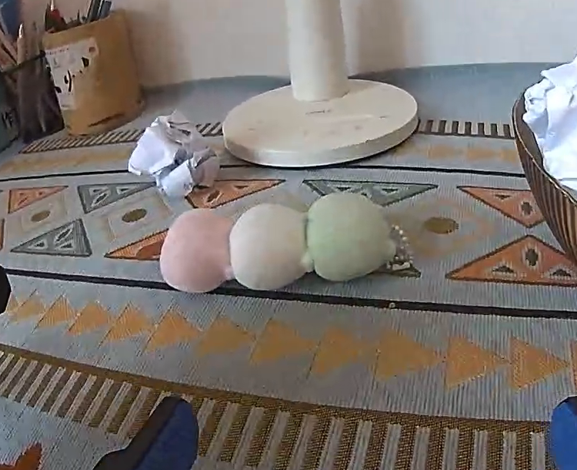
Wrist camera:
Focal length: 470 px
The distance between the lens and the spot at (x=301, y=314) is 21.4 centimeters.
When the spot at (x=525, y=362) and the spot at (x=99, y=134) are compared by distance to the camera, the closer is the spot at (x=525, y=362).
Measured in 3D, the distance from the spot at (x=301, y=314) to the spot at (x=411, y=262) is 6.1 centimeters.
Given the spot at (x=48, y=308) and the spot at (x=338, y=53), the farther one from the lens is the spot at (x=338, y=53).
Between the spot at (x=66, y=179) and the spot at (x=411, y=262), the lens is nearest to the spot at (x=411, y=262).
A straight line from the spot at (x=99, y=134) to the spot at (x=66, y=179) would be 9.6 centimeters long.
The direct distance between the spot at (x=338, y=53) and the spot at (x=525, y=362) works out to 29.6 centimeters.
